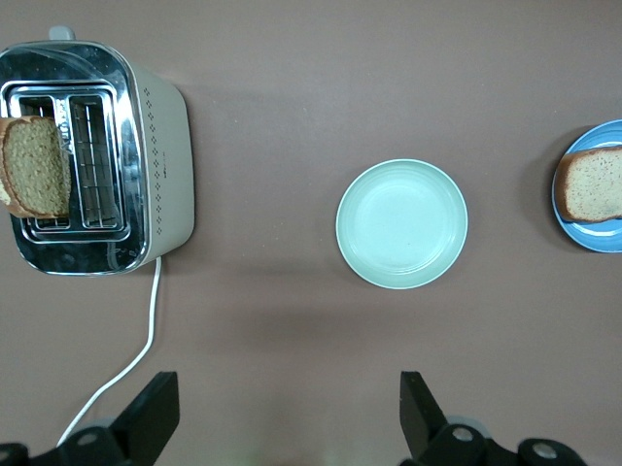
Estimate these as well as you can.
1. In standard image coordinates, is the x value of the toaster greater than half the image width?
No
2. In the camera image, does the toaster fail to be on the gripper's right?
Yes
